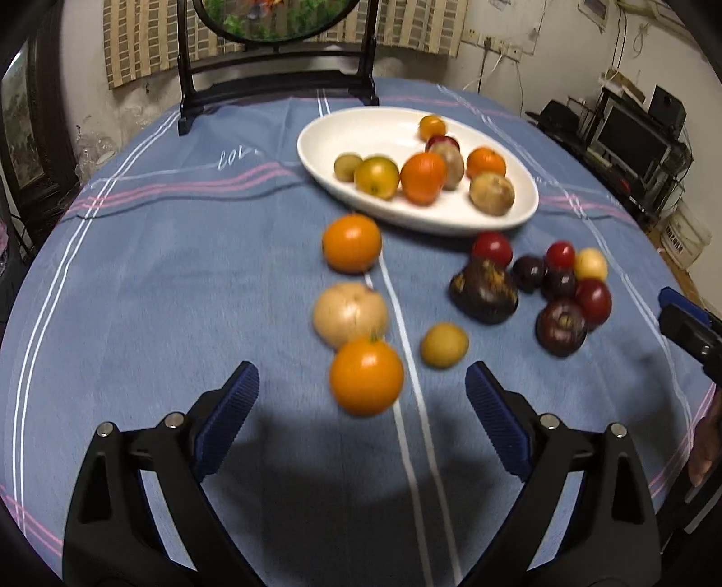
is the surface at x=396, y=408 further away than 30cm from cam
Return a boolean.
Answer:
False
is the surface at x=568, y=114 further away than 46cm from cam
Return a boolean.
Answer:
True
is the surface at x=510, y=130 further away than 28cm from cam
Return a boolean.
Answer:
True
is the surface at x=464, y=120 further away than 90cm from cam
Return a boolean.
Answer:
False
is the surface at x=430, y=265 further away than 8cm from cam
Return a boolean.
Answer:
True
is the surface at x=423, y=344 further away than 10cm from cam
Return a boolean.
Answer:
True
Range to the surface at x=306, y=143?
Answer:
About 24.5cm.
